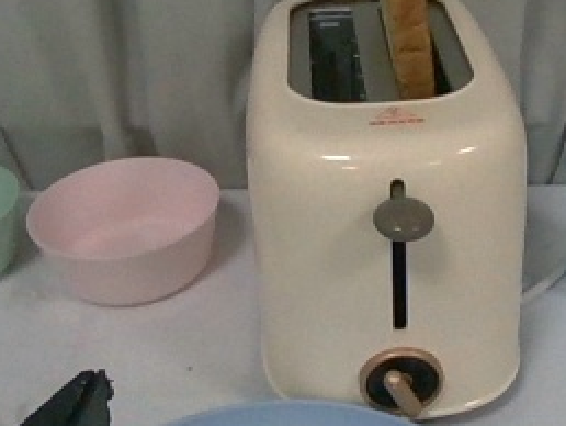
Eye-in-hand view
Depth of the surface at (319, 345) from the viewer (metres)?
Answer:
0.407 metres.
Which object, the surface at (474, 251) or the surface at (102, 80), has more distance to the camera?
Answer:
The surface at (102, 80).
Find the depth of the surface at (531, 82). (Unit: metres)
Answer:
0.564 metres.
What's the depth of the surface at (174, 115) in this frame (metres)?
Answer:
0.590 metres.
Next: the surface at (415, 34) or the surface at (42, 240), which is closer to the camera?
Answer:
The surface at (415, 34).
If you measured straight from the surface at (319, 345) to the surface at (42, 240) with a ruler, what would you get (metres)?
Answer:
0.213 metres.
